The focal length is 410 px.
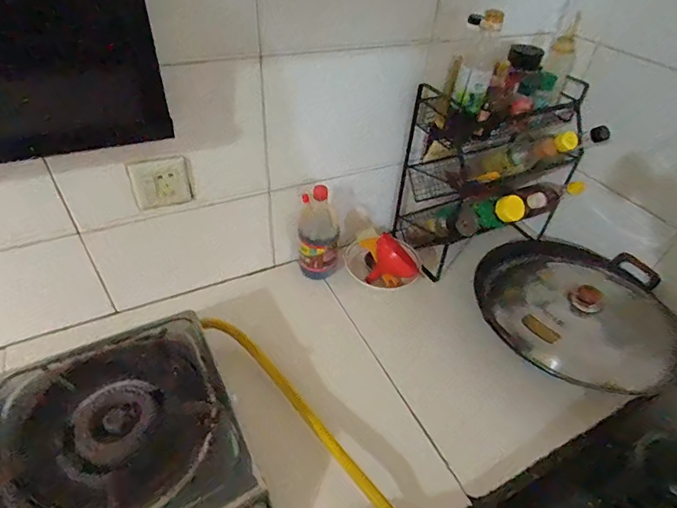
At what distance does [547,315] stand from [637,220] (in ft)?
1.01

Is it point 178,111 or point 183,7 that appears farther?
point 178,111

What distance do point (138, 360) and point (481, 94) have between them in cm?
71.7

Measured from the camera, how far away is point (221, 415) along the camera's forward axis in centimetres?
56.8

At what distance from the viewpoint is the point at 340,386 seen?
0.72 meters

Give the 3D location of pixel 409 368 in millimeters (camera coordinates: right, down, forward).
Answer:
(165, 265, 949)

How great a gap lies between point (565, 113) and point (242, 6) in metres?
0.70

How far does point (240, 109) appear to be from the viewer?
703 mm

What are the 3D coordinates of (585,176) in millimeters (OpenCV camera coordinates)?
(544, -171, 898)

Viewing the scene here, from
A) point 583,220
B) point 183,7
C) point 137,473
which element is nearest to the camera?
point 137,473

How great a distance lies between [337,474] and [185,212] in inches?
21.05

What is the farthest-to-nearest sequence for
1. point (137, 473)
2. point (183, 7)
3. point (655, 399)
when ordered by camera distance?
1. point (655, 399)
2. point (183, 7)
3. point (137, 473)

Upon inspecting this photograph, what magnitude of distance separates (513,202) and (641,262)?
306 millimetres

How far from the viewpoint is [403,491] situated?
61.2cm

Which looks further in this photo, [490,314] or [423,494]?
[490,314]

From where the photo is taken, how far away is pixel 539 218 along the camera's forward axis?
0.99 m

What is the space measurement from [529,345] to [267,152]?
0.58 metres

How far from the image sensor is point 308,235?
0.82 metres

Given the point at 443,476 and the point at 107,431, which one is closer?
the point at 107,431

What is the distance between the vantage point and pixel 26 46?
0.51 meters

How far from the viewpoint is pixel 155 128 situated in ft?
1.90

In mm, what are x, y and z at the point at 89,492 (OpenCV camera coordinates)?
(-296, 283, 494)

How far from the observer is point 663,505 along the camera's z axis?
2.055 feet
